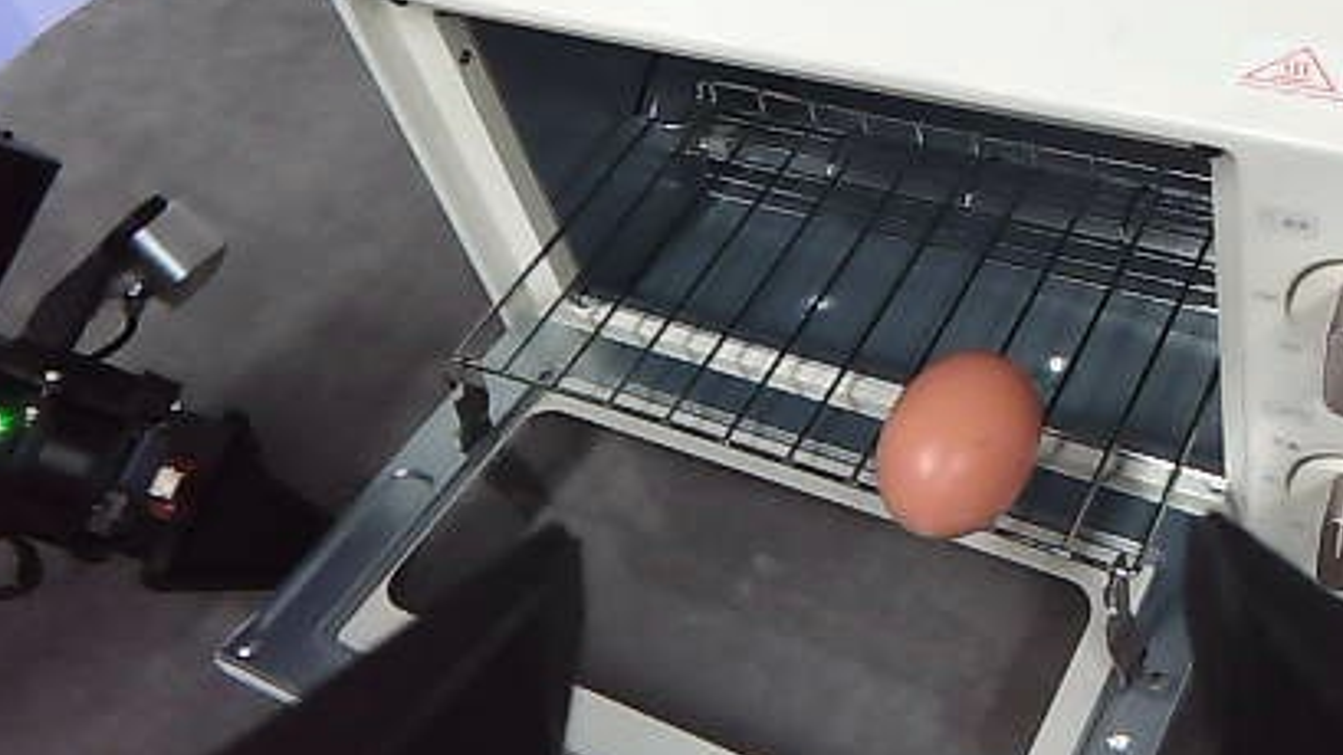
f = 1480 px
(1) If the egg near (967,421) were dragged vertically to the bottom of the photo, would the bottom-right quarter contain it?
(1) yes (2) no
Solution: (1)
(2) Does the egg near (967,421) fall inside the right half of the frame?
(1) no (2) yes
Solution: (2)
